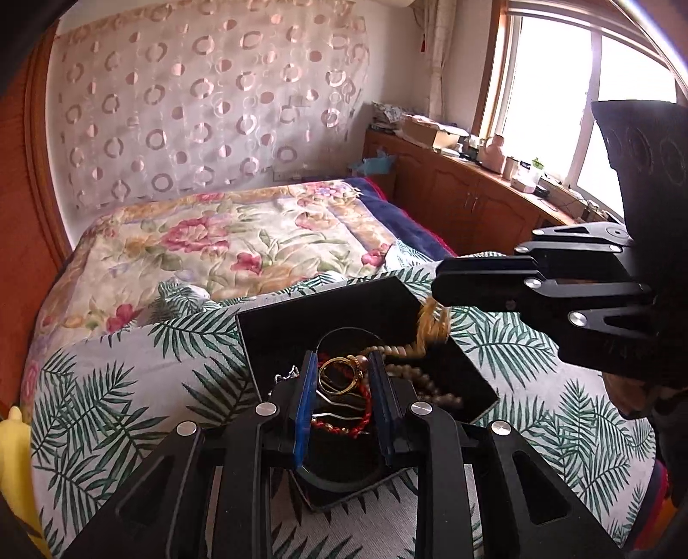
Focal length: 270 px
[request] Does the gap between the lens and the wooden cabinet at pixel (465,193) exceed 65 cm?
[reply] yes
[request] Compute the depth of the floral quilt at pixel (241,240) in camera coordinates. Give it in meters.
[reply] 0.833 m
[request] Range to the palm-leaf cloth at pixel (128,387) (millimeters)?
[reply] 155 mm
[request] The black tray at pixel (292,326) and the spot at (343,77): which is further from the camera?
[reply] the spot at (343,77)
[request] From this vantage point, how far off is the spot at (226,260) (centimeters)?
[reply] 73.5 cm
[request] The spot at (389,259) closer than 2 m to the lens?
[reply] yes
